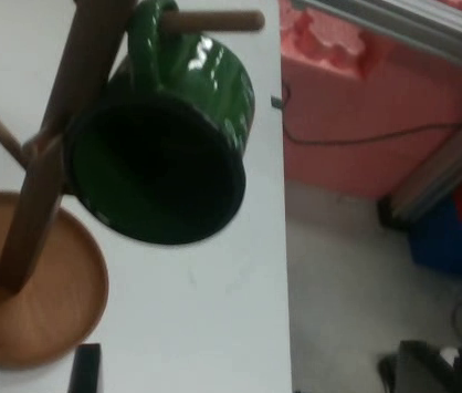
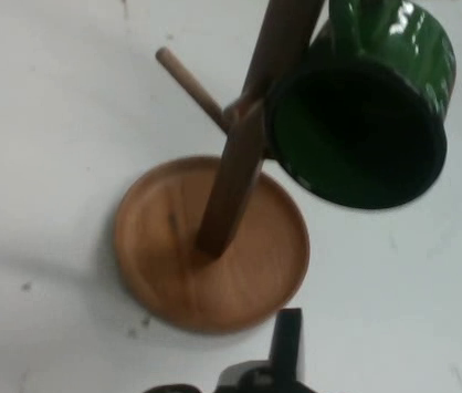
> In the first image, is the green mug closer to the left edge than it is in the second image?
Yes.
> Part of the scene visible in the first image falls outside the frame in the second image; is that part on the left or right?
Right.
